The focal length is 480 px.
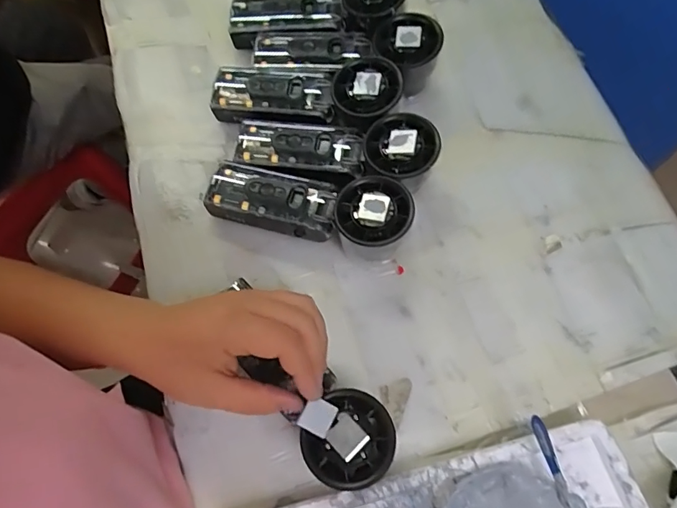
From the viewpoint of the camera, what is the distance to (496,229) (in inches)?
16.08

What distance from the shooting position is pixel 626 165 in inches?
17.39

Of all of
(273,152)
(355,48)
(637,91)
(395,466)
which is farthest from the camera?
(637,91)

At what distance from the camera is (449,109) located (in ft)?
1.48

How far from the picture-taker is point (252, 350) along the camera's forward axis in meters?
0.27

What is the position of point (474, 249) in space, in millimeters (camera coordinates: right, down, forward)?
(112, -4, 402)

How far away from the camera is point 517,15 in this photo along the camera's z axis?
494 millimetres

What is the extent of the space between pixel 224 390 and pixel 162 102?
303 mm

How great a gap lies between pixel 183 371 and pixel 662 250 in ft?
1.28

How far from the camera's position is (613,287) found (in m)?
0.40

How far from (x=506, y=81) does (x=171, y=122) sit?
0.32m

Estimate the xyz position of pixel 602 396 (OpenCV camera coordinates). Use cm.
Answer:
(19.7, 10.6, 36.8)

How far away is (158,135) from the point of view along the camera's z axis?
433 mm

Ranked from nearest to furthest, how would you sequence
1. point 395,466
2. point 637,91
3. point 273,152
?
1. point 395,466
2. point 273,152
3. point 637,91

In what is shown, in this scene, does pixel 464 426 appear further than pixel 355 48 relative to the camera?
No

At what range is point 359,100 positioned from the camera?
0.39m

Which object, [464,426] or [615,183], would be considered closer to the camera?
[464,426]

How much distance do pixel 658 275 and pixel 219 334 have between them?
0.35 meters

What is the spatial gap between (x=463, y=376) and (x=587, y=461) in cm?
9.5

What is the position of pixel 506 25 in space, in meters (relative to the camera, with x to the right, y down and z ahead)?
(0.167, -0.229, 0.487)

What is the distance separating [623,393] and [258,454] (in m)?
0.28

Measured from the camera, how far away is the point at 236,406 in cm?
28.7
